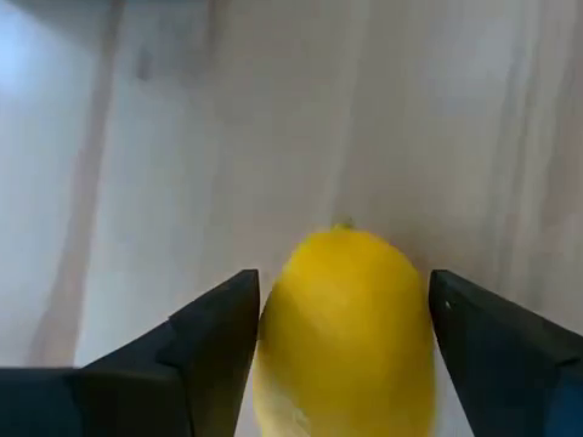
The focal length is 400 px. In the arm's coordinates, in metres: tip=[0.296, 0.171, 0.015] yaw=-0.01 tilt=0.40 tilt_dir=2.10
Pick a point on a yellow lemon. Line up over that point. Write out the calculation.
Yellow lemon: pixel (344, 375)
Spot straight below the gripper: (349, 290)
Gap right in the picture ≈ 0.000 m
Gap up in the picture ≈ -0.017 m
Picture right, in the arm's axes = (cos(yaw), sin(yaw)) = (cos(-0.01), sin(-0.01)) = (1.000, -0.010)
Picture up, in the arm's axes = (-sin(yaw), cos(yaw)) = (0.010, 1.000)
Move = gap right × picture right + gap up × picture up = 0.000 × (1.000, -0.010) + (-0.017) × (0.010, 1.000) = (0.000, -0.017) m
New position = tip + move = (0.296, 0.171) + (0.000, -0.017) = (0.296, 0.154) m
Distance to move = √(0.000² + (-0.017)²) = 0.017 m
Lined up before moving (within 0.02 m)? 0.017 < 0.02, so yes
